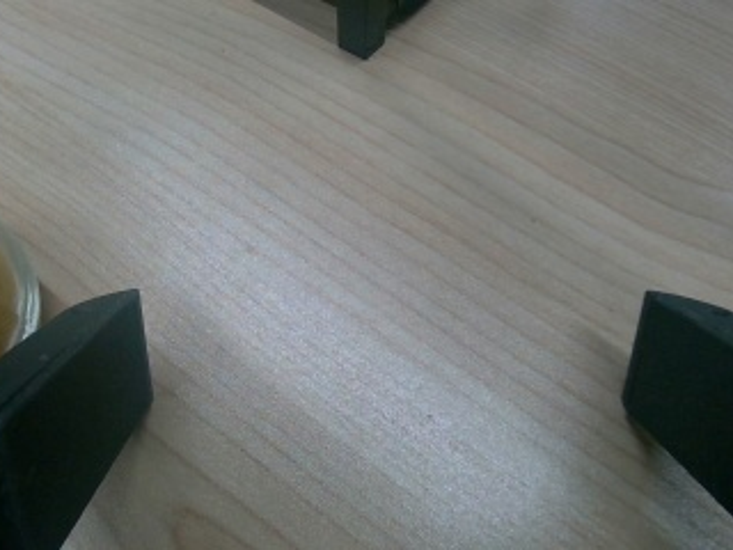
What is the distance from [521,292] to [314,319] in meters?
0.045

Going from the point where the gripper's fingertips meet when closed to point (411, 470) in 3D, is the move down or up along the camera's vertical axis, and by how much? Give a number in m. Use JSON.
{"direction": "down", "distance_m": 0.030}

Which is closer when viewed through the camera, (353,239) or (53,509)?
(53,509)

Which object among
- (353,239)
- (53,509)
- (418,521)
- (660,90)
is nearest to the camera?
(53,509)

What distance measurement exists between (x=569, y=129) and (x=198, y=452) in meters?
0.118

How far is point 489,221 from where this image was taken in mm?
119

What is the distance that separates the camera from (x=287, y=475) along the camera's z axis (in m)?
0.091

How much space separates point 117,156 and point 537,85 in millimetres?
114

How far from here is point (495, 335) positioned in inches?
4.14

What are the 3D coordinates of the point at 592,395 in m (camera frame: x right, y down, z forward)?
(0.044, 0.024, 0.100)

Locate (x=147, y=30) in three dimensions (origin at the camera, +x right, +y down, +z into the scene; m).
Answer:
(-0.066, -0.074, 0.147)

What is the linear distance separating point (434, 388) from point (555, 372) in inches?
0.98

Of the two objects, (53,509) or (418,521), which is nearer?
(53,509)

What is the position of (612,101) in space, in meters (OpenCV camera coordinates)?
(0.067, -0.047, 0.138)

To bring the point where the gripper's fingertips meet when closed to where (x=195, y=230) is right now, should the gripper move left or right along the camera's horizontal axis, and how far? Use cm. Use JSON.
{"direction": "left", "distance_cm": 4.3}

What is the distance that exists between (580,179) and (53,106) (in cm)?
14.1

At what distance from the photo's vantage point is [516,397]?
0.326 feet

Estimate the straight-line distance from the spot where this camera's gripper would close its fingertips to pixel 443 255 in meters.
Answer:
0.018

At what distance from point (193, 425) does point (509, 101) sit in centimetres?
11.3

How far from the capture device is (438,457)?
0.306 ft

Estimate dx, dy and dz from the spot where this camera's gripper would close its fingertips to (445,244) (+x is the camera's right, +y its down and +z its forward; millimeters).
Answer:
(15, -14, 3)

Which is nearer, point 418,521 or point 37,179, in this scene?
point 418,521

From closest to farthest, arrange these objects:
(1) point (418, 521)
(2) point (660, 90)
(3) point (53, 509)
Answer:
(3) point (53, 509)
(1) point (418, 521)
(2) point (660, 90)

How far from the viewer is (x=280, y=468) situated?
0.299 ft

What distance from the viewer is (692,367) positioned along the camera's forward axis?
73 millimetres

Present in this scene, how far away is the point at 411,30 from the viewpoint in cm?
15.0

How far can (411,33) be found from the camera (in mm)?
149
